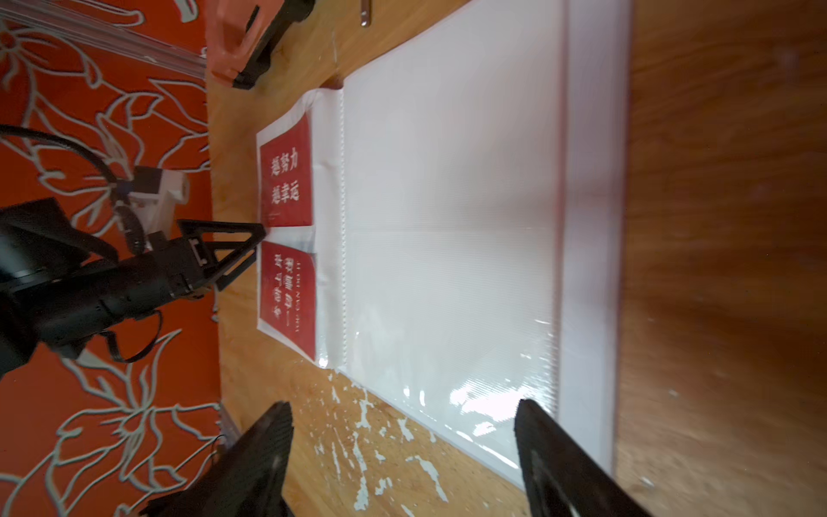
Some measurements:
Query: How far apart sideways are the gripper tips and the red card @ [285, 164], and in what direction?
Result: Should be 14.8 centimeters to the left.
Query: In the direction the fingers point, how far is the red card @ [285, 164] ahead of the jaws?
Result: Something like 29.4 centimeters.
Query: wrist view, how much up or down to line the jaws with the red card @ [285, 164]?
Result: 2.2 centimeters up in the wrist view.
